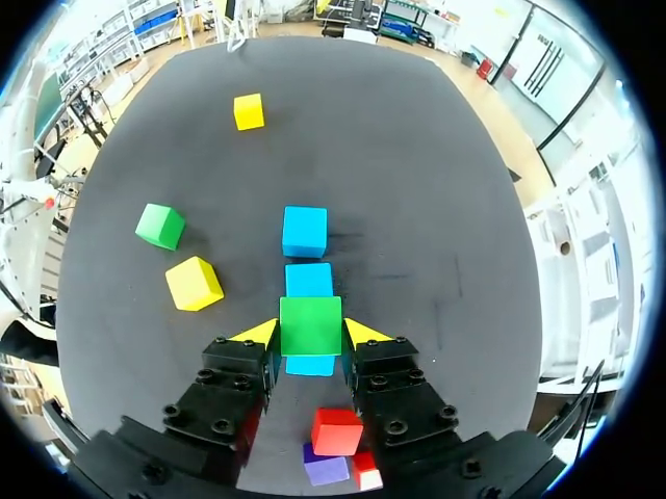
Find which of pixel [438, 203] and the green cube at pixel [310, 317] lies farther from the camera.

Pixel [438, 203].

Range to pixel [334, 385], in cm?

14.4 centimeters.

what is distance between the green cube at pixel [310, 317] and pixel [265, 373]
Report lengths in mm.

38 millimeters.

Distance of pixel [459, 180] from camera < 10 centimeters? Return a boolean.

False

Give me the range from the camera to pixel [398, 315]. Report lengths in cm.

16.7 centimeters.

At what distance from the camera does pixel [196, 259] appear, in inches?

5.4 inches.

